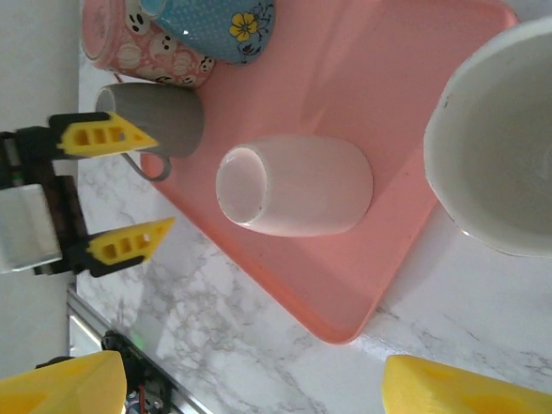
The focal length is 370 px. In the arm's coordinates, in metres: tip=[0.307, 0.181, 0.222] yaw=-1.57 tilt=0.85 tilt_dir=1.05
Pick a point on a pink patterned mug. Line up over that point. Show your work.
Pink patterned mug: pixel (130, 48)
Spot straight below the gripper: (477, 273)
Offset right in the picture ≈ -0.264 m
Offset up in the picture ≈ 0.193 m
Picture right, in the arm's axes = (cos(yaw), sin(yaw)) = (cos(-1.57), sin(-1.57)) = (0.001, -1.000)
Picture up, in the arm's axes = (-sin(yaw), cos(yaw)) = (1.000, 0.001)
Move = offset right × picture right + offset up × picture up = -0.264 × (0.001, -1.000) + 0.193 × (1.000, 0.001) = (0.193, 0.264) m
New position = tip + move = (0.307, 0.181) + (0.193, 0.264) = (0.500, 0.445) m
Distance to move = √(0.193² + 0.264²) = 0.327 m
Lined up already (within 0.02 m)? 0.327 ≥ 0.02, so no
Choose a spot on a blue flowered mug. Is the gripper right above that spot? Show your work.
Blue flowered mug: pixel (215, 19)
Spot straight below the gripper: (477, 273)
Offset right in the picture ≈ -0.183 m
Offset up in the picture ≈ 0.203 m
Picture right, in the arm's axes = (cos(yaw), sin(yaw)) = (cos(-1.57), sin(-1.57)) = (0.001, -1.000)
Picture up, in the arm's axes = (-sin(yaw), cos(yaw)) = (1.000, 0.001)
Move = offset right × picture right + offset up × picture up = -0.183 × (0.001, -1.000) + 0.203 × (1.000, 0.001) = (0.203, 0.183) m
New position = tip + move = (0.307, 0.181) + (0.203, 0.183) = (0.510, 0.364) m
Distance to move = √(0.203² + 0.183²) = 0.273 m
Lined up (within 0.02 m)? 0.273 ≥ 0.02, so no
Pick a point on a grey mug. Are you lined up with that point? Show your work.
Grey mug: pixel (153, 116)
Spot straight below the gripper: (477, 273)
Offset right in the picture ≈ -0.288 m
Offset up in the picture ≈ 0.140 m
Picture right, in the arm's axes = (cos(yaw), sin(yaw)) = (cos(-1.57), sin(-1.57)) = (0.001, -1.000)
Picture up, in the arm's axes = (-sin(yaw), cos(yaw)) = (1.000, 0.001)
Move = offset right × picture right + offset up × picture up = -0.288 × (0.001, -1.000) + 0.140 × (1.000, 0.001) = (0.140, 0.288) m
New position = tip + move = (0.307, 0.181) + (0.140, 0.288) = (0.447, 0.469) m
Distance to move = √(0.140² + 0.288²) = 0.320 m
Lined up (within 0.02 m)? 0.320 ≥ 0.02, so no
